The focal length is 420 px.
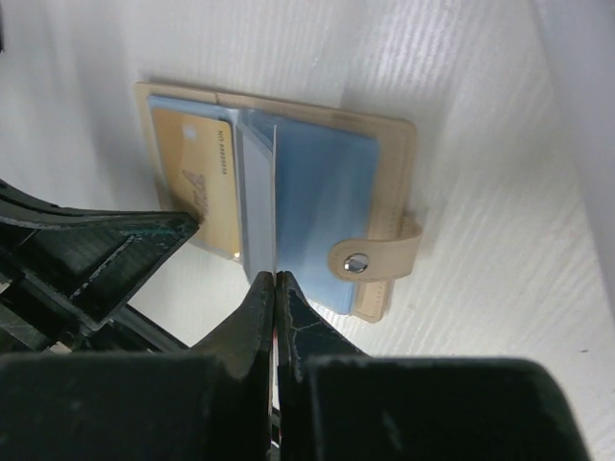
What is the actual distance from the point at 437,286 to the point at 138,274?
16.5 cm

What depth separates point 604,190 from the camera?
0.483 feet

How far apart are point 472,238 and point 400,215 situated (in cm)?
3.1

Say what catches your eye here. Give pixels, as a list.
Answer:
- clear plastic box (614, 192)

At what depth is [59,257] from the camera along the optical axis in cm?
22.0

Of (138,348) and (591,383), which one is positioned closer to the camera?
(591,383)

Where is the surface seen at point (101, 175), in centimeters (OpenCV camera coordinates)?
(-15.2, -4.1, 29.6)

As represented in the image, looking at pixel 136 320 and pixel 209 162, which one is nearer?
pixel 209 162

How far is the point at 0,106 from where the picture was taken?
32.8 centimetres

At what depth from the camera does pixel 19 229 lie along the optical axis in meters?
0.21

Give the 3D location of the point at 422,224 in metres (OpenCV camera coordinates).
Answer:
(0.050, -0.003, 0.186)

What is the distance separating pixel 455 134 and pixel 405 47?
0.125 feet

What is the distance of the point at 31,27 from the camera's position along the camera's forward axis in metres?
0.26

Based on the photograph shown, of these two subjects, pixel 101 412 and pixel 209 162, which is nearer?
pixel 101 412

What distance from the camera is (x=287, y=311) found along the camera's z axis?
102mm

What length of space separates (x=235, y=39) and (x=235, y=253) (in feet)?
0.39

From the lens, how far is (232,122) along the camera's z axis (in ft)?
0.67

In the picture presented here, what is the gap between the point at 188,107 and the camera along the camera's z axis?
211 millimetres
